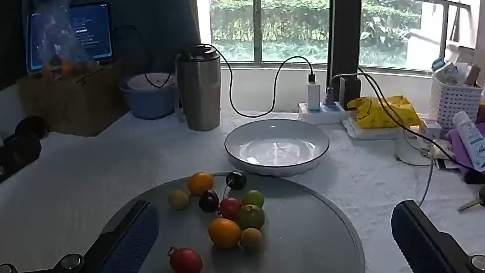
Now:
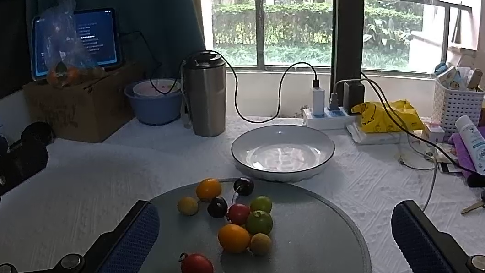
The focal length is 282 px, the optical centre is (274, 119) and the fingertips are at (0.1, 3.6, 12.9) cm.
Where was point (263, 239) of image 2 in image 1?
[254, 234]
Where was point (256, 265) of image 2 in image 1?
[247, 261]
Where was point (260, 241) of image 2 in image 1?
[250, 235]
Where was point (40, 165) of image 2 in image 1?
[32, 158]
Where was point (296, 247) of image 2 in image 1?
[287, 242]
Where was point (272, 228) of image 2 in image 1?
[264, 223]
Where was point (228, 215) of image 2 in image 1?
[219, 209]
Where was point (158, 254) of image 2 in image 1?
[156, 255]
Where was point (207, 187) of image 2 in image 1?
[198, 181]
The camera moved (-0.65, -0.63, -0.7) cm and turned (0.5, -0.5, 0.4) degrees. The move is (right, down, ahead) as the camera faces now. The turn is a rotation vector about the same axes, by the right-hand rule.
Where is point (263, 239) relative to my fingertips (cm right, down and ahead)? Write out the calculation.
Same point in image 1: (254, 234)
Lens distortion: small
With the camera's turn undone = (254, 234) rotated by (-0.5, 0.5, -0.4) degrees = (257, 237)
Disparity in x = 257 − 263 = -6 px, too small to triangulate
Estimated depth ≈ 29.0 cm
Right of the camera ≈ -1.2 cm
Down from the camera ≈ 13.1 cm
Offset = (right, down, depth) − fingertips = (-1.2, 13.1, 29.0) − (0.1, 3.6, 12.9) = (-1.3, 9.5, 16.1) cm
Would the fingertips close on that exact spot? no
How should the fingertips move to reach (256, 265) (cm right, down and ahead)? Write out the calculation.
Same point in image 1: (247, 261)
Lens distortion: too large to triangulate
Estimated depth ≈ 27.8 cm
Right of the camera ≈ -1.9 cm
Down from the camera ≈ 15.9 cm
Offset = (right, down, depth) − fingertips = (-1.9, 15.9, 27.8) − (0.1, 3.6, 12.9) = (-2.0, 12.3, 14.9) cm
Would the fingertips close on that exact spot? no
